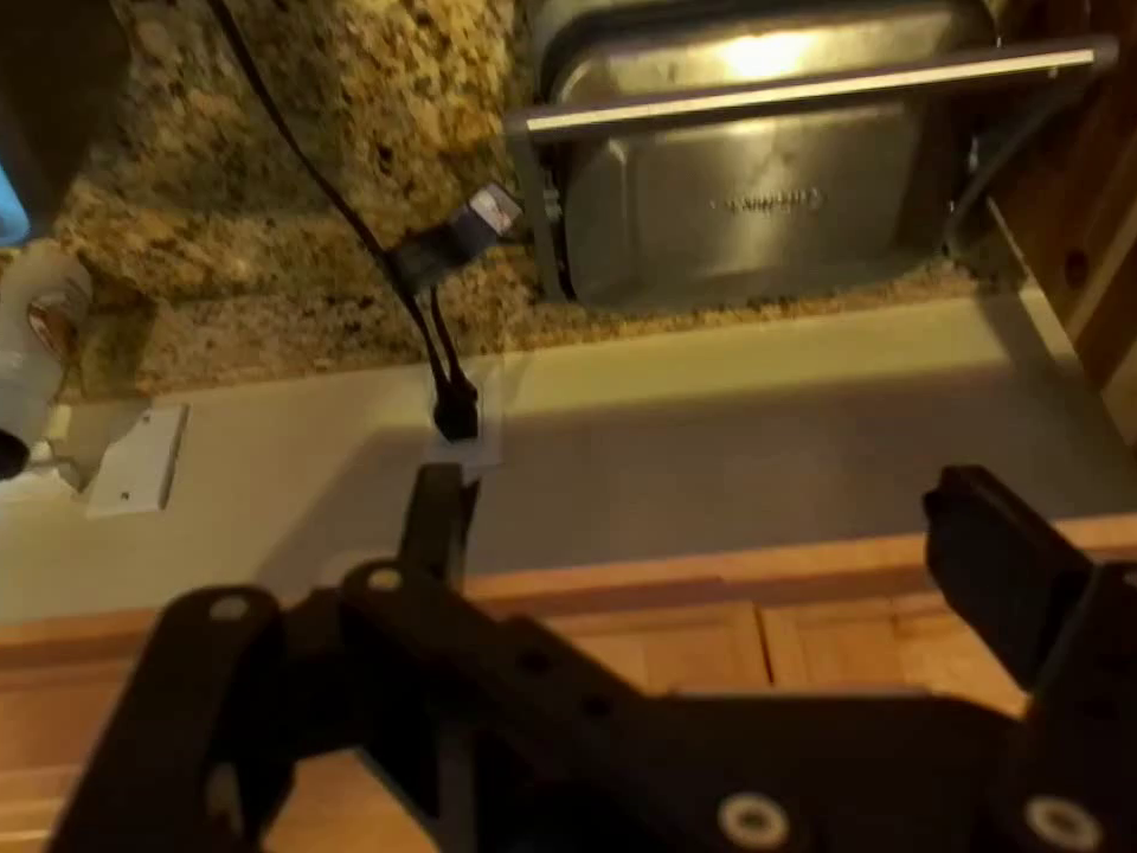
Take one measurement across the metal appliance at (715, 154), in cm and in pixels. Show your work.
True span ≈ 33.1 cm
Endpoints: (512, 154), (1009, 154)
Span in the image = 1009 − 512 = 497 px
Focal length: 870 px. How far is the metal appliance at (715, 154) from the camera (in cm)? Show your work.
Distance = focal length × true span / span in the image = 870 × 33.1 / 497 = 57.9 cm
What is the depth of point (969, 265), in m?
0.764
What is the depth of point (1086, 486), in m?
0.654
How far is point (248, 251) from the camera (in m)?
0.832
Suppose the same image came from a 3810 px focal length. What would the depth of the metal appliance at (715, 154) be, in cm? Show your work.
Distance = focal length × true span / span in the image = 3810 × 33.1 / 497 = 253.7 cm
